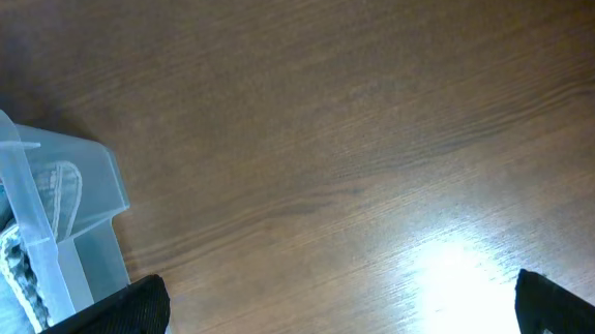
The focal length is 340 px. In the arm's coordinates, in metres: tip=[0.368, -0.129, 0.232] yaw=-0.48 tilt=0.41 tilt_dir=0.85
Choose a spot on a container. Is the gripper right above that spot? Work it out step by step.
Container: at (77, 265)
Where the gripper would land: (303, 198)
Offset right in the picture ≈ -0.145 m
Offset up in the picture ≈ -0.029 m
Picture right, in the arm's axes = (cos(yaw), sin(yaw)) = (cos(-0.48), sin(-0.48)) = (0.887, -0.462)
Picture up, in the arm's axes = (-sin(yaw), cos(yaw)) = (0.462, 0.887)
Move = offset right × picture right + offset up × picture up = -0.145 × (0.887, -0.462) + (-0.029) × (0.462, 0.887) = (-0.142, 0.041) m
Target = tip + move = (0.368, -0.129) + (-0.142, 0.041) = (0.226, -0.088) m
Distance to move = √((-0.142)² + 0.041²) = 0.148 m
Lined up (within 0.02 m)? 0.148 ≥ 0.02, so no
